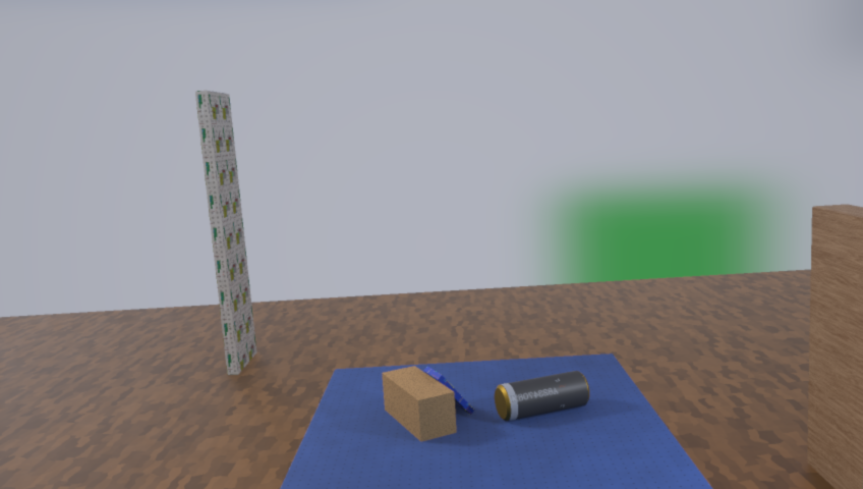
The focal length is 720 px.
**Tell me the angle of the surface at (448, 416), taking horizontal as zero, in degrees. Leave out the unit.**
90

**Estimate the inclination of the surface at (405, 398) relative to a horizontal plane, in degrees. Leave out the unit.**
89

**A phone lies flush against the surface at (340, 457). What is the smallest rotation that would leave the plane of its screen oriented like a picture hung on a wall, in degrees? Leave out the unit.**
90

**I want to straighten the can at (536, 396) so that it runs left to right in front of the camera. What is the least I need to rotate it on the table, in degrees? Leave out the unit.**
18

